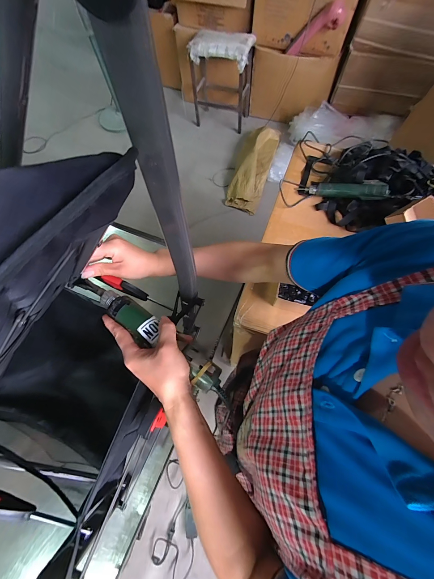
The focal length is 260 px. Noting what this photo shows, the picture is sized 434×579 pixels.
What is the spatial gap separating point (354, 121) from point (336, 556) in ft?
8.41

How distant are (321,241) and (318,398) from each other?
22.9cm

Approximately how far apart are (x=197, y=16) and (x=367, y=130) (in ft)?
4.97

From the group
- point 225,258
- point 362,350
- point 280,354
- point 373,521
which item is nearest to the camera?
point 373,521

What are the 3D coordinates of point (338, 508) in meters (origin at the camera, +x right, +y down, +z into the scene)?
(0.088, 0.159, 0.188)

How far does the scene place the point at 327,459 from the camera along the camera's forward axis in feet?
0.68

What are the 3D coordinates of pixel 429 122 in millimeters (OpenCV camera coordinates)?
(1054, -826, 1280)

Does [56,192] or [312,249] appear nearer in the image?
[56,192]

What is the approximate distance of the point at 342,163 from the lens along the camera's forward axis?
0.81 metres

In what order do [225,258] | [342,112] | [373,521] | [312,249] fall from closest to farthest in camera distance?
[373,521], [312,249], [225,258], [342,112]

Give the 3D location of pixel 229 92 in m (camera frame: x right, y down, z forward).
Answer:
(0.100, -1.594, 2.090)

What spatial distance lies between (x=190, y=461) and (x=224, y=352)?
3.774 ft

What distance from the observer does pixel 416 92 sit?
1.80 meters

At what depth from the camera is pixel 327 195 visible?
2.562 feet

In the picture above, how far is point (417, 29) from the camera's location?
153.8 cm

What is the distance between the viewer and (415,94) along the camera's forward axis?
182.2cm

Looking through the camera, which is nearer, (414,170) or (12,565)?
(12,565)

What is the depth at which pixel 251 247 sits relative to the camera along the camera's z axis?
0.46m

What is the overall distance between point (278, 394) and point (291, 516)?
0.10m

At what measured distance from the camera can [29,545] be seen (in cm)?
60.0

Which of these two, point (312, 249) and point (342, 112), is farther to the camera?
point (342, 112)

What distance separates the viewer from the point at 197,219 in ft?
5.83

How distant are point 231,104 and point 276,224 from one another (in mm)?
1928
